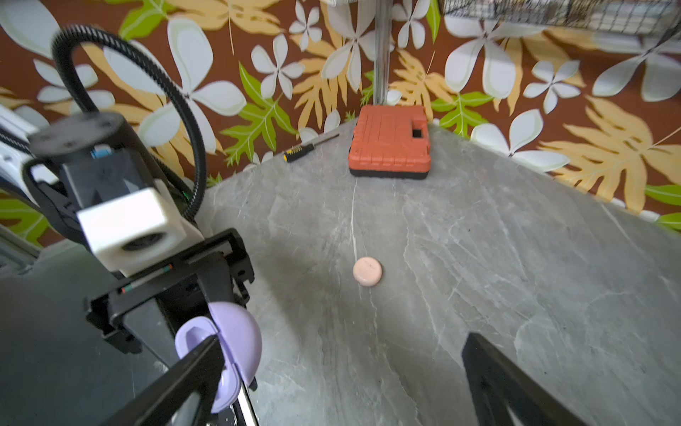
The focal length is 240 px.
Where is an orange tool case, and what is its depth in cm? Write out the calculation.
Pixel: (391, 142)
Endpoints: (352, 141), (429, 142)
Span in the image = √((429 − 352)² + (142 − 141)²) = 77 px
True span ≈ 18.5 cm
Depth = focal length × true span ÷ span in the image = 240 × 18.5 ÷ 77 = 57.7 cm
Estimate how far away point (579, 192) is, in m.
0.508
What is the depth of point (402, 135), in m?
0.603
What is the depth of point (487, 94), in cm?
60.7
